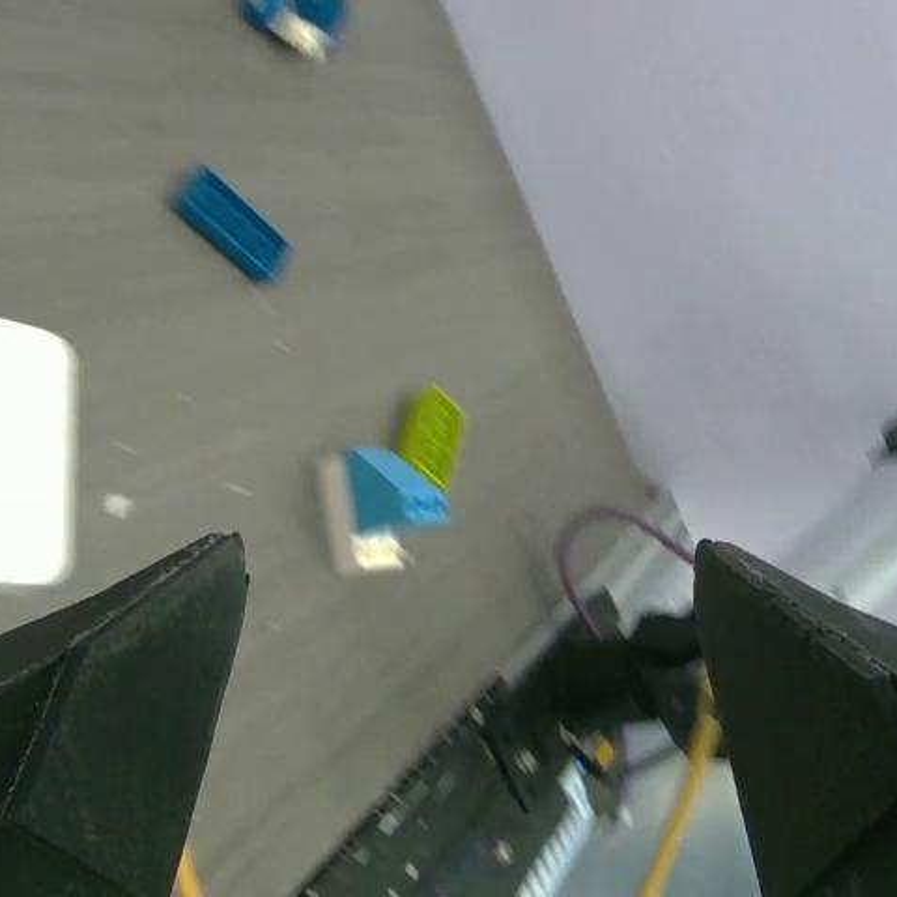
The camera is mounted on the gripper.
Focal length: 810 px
Quick one: is the teal block leftward of the tool tip? Write 1 for yes and 0 for no. -> 1
how much further forward from the gripper tips to the teal block
Answer in a sentence. -> The forward distance from the fingertips along the tool axis to the teal block is 0.165 metres.
